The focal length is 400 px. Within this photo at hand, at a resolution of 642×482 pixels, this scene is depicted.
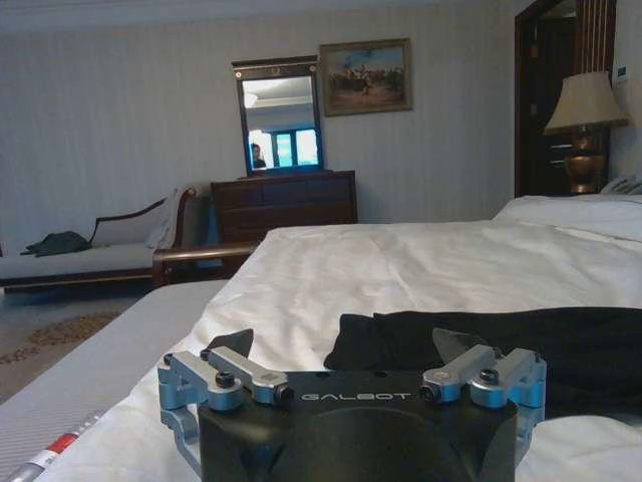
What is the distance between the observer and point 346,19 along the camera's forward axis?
3467 millimetres

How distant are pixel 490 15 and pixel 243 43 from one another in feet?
7.250

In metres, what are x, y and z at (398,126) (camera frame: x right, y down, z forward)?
(0.691, -1.092, 3.629)

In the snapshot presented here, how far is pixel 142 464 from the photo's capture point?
31.9 centimetres

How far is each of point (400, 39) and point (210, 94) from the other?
176.4 centimetres

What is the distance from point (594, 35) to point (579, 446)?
10.195 ft

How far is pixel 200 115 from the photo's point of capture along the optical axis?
11.618ft

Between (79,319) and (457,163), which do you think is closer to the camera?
(79,319)

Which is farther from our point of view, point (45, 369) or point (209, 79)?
point (209, 79)

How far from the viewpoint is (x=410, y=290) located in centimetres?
74.0

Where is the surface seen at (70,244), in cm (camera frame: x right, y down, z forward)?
(-214.4, -0.6, 333.8)

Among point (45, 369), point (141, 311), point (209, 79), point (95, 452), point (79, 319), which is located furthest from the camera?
point (209, 79)

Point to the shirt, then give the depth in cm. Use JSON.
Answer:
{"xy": [580, 353], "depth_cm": 43.2}

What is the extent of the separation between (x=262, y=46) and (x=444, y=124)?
178.0 cm

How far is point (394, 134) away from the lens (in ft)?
11.939

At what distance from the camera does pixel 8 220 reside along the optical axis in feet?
11.850

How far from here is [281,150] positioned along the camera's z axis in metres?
3.588

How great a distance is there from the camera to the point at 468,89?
3607mm
